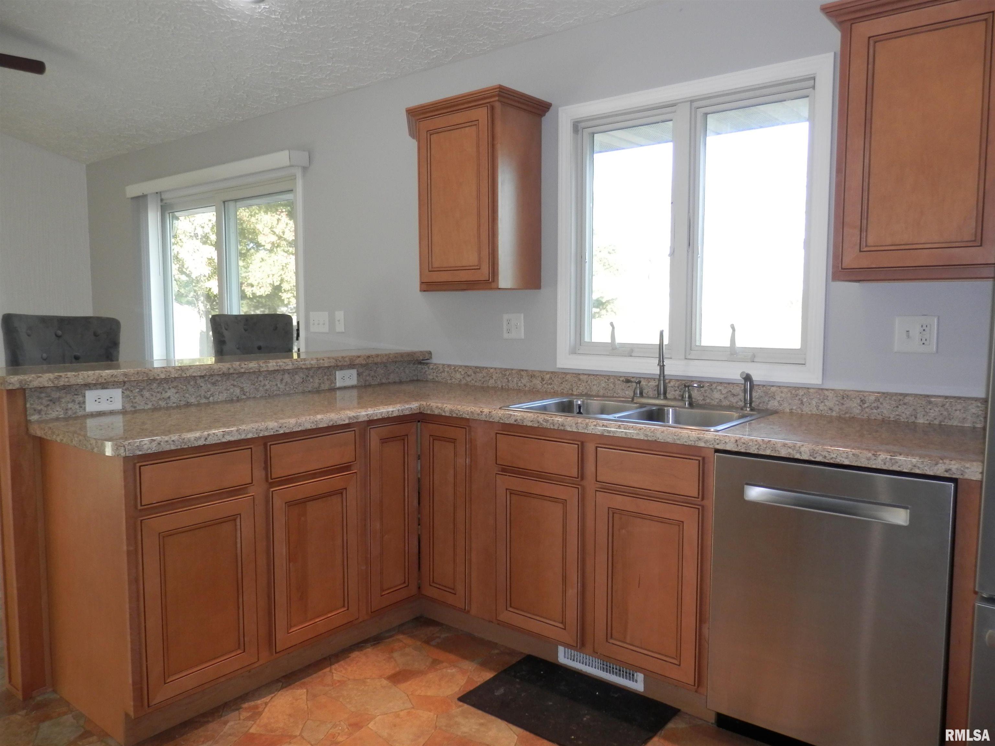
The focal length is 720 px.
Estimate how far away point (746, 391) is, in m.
2.539
